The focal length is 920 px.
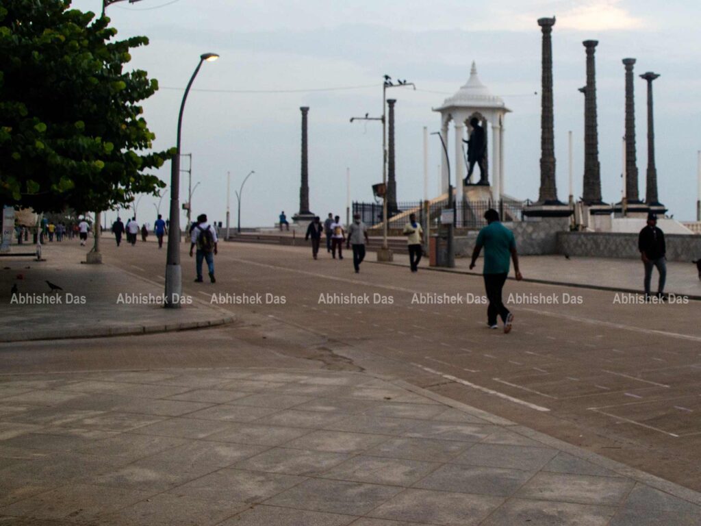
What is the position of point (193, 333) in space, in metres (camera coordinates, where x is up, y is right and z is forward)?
(-1.08, -2.39, 14.00)

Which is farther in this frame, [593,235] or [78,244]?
[78,244]

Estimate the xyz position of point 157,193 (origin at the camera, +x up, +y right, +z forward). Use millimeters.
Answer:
(1610, -4481, 21359)

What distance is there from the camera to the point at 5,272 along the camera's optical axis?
1063 inches

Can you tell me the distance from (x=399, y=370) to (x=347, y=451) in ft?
13.6

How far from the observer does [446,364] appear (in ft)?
35.4

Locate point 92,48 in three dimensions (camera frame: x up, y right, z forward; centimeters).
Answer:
(468, -564, 2011)

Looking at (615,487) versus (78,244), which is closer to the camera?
(615,487)

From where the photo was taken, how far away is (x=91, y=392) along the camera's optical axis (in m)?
8.68

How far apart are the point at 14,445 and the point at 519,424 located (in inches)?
152

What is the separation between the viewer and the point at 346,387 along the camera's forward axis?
9000 mm

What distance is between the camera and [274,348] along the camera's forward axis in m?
12.5

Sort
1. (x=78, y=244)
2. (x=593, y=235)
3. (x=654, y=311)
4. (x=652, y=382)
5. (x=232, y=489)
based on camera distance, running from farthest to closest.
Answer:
(x=78, y=244) → (x=593, y=235) → (x=654, y=311) → (x=652, y=382) → (x=232, y=489)

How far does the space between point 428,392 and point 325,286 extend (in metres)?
14.1

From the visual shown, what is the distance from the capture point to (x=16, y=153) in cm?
1622

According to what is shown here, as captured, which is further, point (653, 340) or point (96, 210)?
point (96, 210)

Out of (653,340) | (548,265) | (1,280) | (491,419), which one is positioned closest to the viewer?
(491,419)

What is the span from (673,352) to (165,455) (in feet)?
24.4

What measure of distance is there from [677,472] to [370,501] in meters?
2.18

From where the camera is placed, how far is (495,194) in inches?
2350

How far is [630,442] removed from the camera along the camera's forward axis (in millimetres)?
6902

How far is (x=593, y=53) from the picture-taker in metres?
49.8

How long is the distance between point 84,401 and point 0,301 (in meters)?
10.9
